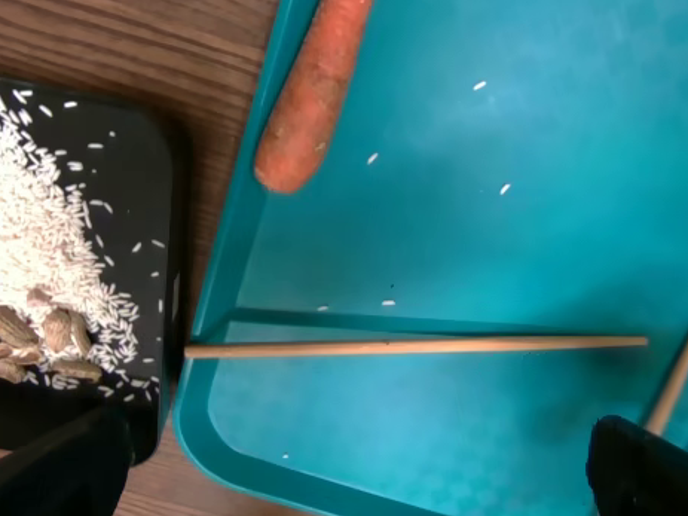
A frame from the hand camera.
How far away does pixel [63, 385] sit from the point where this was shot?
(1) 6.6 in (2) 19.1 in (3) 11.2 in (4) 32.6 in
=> (3) 11.2 in
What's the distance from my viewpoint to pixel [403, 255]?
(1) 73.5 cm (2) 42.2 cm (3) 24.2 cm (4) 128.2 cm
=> (3) 24.2 cm
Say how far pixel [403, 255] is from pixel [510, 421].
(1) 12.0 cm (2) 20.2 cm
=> (1) 12.0 cm
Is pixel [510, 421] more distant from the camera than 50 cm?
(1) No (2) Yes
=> (1) No
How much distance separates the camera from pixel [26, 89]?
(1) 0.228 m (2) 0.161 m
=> (1) 0.228 m
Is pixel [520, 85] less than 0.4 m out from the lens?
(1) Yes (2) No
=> (1) Yes
